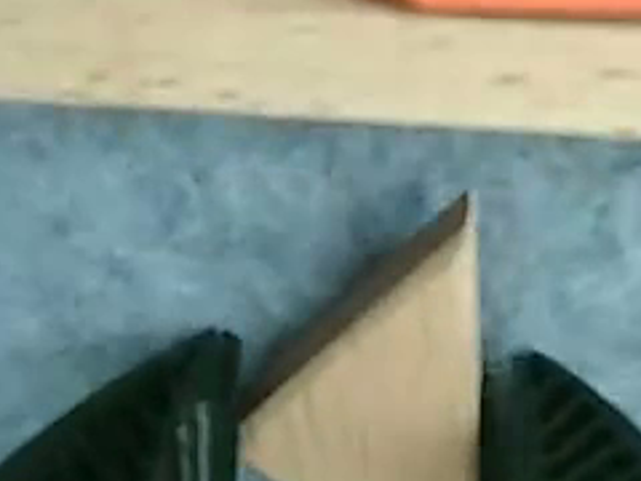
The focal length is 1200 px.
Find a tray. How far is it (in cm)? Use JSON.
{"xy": [255, 44], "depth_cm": 8.6}
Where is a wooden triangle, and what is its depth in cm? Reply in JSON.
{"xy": [409, 442], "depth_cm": 10.6}
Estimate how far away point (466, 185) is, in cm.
9.9
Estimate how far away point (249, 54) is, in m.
0.086
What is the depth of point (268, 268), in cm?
10.5
